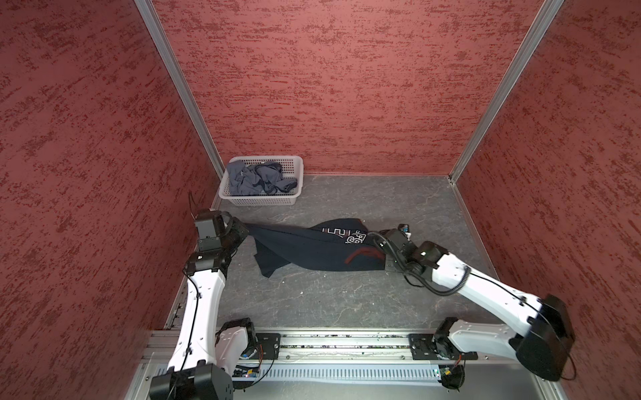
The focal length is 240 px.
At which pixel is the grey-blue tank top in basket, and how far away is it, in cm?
(243, 178), 110.8 cm
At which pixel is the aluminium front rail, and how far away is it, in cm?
(307, 347), 76.4 cm
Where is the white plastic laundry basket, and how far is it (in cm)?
(292, 166), 120.4 cm
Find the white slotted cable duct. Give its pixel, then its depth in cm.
(268, 373), 70.9 cm
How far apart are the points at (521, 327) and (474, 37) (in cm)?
85.6
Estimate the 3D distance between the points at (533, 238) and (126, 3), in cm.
142.5
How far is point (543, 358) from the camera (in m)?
0.420
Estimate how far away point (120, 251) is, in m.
0.652
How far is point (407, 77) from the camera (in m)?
0.888
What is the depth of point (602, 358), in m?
0.597
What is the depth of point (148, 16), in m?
0.731
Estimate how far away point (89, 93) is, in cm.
57.2
